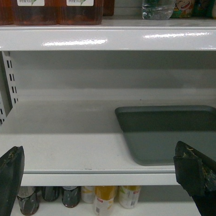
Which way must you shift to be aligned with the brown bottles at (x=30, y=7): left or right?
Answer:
left
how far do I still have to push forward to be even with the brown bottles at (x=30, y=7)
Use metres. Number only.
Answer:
0.236
